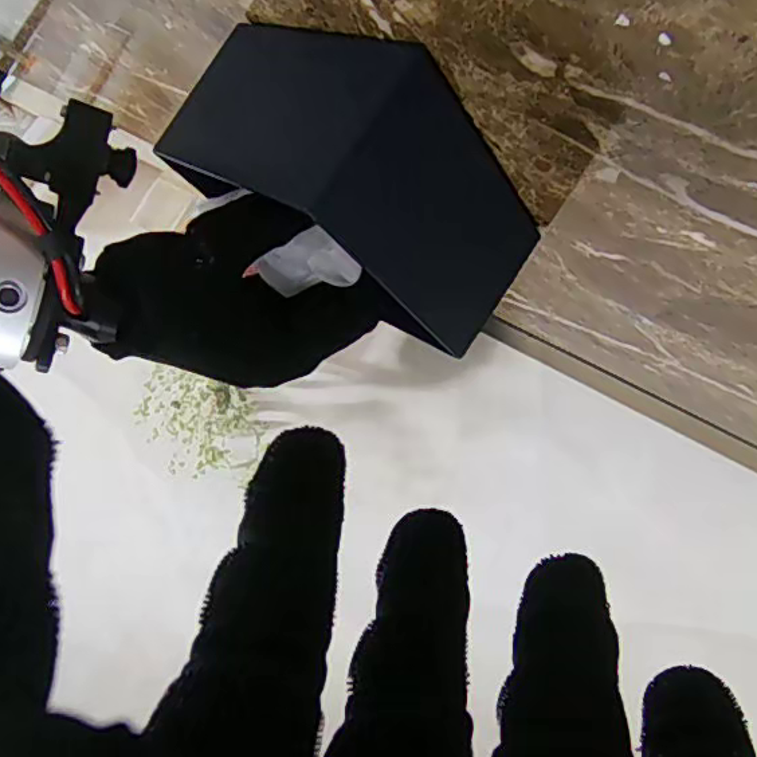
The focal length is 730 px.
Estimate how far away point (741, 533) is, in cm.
54.6
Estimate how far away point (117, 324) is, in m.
0.32
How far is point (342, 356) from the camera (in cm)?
72.5
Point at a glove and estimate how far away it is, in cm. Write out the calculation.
Position in the image: (206, 318)
Edges: (201, 215), (262, 385)
Span in the image = √((262 - 201)² + (385 - 215)²) = 181 px
Physical span ≈ 8.3 cm
Depth = focal length · physical span / span in the image = 730 · 8.3 / 181 = 33.5 cm
